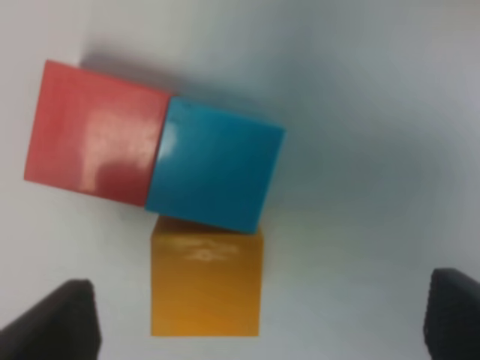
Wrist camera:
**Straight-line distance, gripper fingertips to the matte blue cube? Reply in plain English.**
The straight-line distance between the gripper tips and the matte blue cube is 5.1 centimetres.

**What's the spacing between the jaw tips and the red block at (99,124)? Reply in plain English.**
Measured at the fingertips, my distance to the red block at (99,124) is 7.4 centimetres.

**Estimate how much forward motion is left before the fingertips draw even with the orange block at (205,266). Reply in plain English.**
Counting only the direction the gripper points, the orange block at (205,266) is ahead of the jaw tips by 4.0 centimetres.

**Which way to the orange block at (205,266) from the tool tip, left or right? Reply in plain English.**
Relative to the gripper, the orange block at (205,266) is on the left.

